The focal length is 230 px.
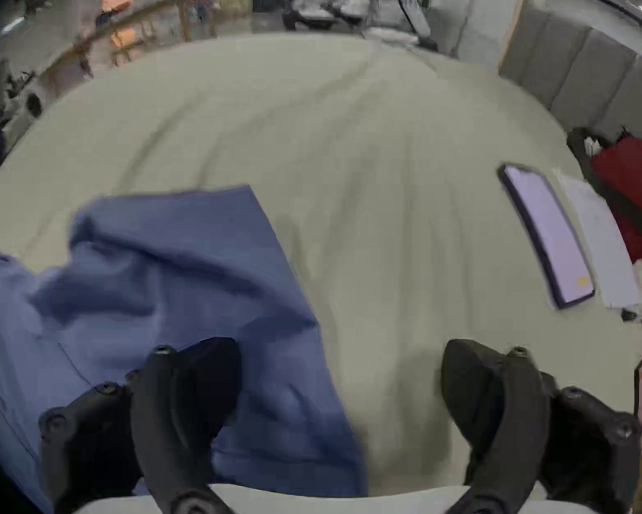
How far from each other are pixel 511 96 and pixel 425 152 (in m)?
0.492

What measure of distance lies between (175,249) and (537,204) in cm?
29.8

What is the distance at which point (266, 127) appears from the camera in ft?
0.612

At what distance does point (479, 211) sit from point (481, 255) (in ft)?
0.141

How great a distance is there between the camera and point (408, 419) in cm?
9.0

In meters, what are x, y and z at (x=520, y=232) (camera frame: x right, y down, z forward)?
(0.166, -0.017, 0.147)

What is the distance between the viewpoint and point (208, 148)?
170 millimetres

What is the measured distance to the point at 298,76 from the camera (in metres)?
0.258

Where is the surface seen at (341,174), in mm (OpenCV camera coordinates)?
(14, -60, 161)

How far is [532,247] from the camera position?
0.141 m

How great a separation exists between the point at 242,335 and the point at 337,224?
0.271ft

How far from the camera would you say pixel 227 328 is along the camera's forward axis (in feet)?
0.353

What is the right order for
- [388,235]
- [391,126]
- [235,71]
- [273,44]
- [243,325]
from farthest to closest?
[273,44] → [235,71] → [391,126] → [388,235] → [243,325]

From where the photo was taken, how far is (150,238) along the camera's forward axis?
0.119 meters

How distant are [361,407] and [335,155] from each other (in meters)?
0.168

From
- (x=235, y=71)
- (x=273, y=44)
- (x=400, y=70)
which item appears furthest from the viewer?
(x=273, y=44)

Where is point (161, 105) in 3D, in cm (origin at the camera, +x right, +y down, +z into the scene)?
(-21.7, -19.0, 21.7)

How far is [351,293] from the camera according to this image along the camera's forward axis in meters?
0.120

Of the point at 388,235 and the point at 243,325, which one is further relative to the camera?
the point at 388,235

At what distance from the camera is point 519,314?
11.5 cm

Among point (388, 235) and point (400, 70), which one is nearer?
point (388, 235)

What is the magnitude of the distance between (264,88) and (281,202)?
0.197 meters

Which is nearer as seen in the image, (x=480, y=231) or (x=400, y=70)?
(x=480, y=231)
